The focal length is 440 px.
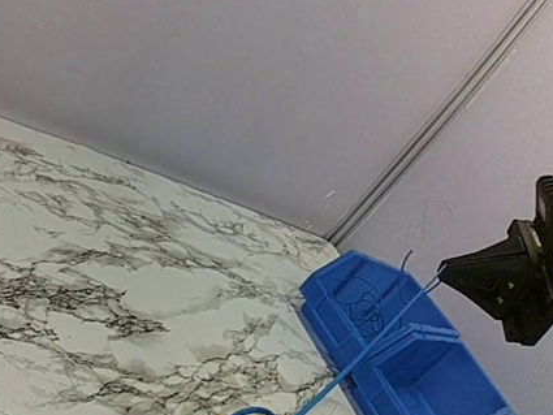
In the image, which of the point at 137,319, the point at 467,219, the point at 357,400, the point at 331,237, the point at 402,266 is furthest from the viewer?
the point at 331,237

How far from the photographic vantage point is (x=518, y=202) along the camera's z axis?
2.604ft

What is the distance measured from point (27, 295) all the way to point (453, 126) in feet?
2.98

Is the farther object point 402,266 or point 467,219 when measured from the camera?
point 402,266

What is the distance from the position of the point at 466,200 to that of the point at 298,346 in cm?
53.3

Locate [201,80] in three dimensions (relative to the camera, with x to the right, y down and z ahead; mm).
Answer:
(-112, -195, 645)

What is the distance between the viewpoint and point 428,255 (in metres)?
0.90

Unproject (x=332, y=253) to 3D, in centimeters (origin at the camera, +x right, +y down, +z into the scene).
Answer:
(12.2, 9.8, 94.7)

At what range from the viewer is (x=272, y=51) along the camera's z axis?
671 millimetres

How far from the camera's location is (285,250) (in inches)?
30.44

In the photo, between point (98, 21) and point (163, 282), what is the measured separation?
353mm

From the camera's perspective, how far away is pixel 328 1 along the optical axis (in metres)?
0.66

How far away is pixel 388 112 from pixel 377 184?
0.612 feet

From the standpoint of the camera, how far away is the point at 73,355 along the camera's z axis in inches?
12.02

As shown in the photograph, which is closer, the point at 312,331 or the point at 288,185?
the point at 312,331

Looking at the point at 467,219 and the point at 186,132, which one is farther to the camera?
the point at 467,219

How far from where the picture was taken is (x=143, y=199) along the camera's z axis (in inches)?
23.07

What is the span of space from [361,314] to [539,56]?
69.4 cm

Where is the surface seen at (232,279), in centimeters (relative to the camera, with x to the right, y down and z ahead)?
(-5.8, 9.4, 57.3)

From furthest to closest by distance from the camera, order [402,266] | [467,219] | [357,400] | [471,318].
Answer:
[402,266], [467,219], [471,318], [357,400]

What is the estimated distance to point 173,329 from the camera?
1.358ft

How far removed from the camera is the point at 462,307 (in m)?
0.81

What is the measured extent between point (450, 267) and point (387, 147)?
0.63 meters
